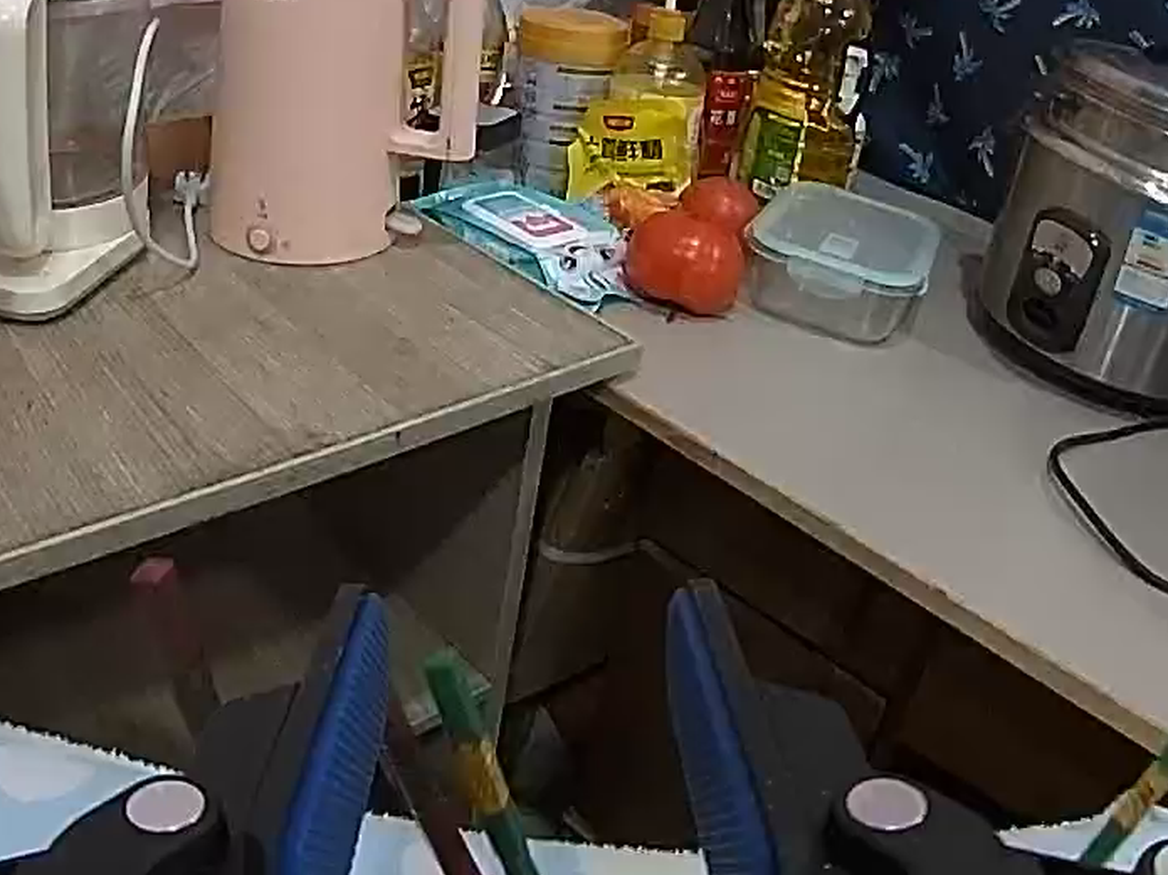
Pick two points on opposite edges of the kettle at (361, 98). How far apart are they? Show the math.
Actual size ≈ 18.1 cm
Opposite edges: (221, 92), (476, 103)
Size in the image = √((476 − 221)² + (103 − 92)²) = 255 px
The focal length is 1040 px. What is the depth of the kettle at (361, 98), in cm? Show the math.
Distance = focal length × actual size / size in the image = 1040 × 18.1 / 255 = 73.8 cm
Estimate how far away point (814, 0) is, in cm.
88.9
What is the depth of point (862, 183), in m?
1.202
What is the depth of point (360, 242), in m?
0.753
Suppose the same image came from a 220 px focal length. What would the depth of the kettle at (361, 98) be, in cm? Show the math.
Distance = focal length × actual size / size in the image = 220 × 18.1 / 255 = 15.6 cm
